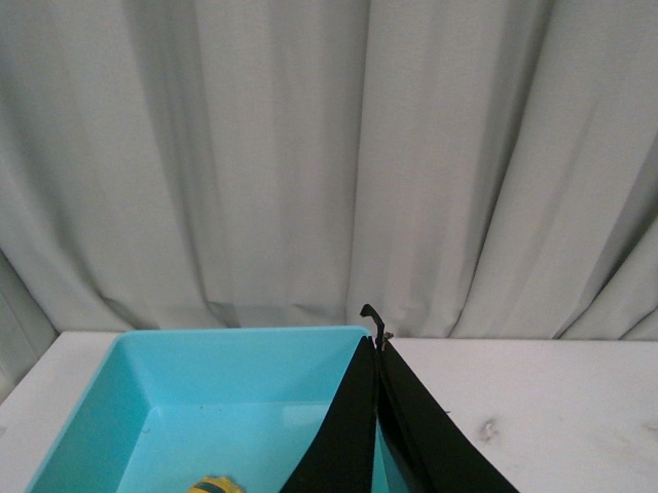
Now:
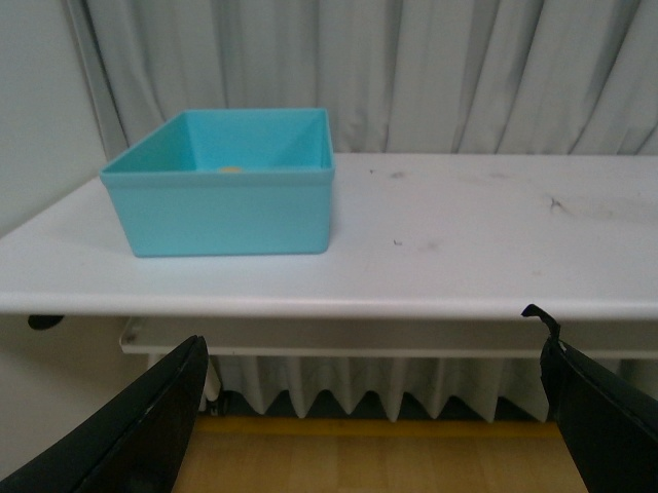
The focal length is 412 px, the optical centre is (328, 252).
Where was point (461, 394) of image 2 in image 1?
hidden
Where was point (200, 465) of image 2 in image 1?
out of view
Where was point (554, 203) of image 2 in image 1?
hidden
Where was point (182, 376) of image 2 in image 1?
on the gripper
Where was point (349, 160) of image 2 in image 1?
hidden
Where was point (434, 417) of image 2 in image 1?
hidden
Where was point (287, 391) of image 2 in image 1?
hidden
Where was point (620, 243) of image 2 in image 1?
out of view
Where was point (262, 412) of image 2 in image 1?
hidden
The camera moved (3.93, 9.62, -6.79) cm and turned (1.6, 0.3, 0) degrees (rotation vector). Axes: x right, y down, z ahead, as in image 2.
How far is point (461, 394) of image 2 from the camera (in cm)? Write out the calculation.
Same point in image 1: hidden, so can't triangulate
Estimated depth ≈ 96.2 cm
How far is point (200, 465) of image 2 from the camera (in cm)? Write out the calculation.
Same point in image 1: out of view, so can't triangulate
Estimated depth ≈ 91.1 cm
